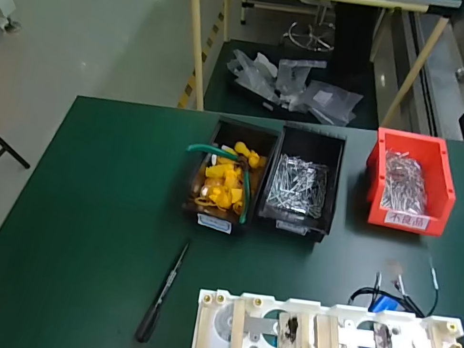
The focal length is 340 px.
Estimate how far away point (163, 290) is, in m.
0.462
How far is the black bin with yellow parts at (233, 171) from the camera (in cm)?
54.9
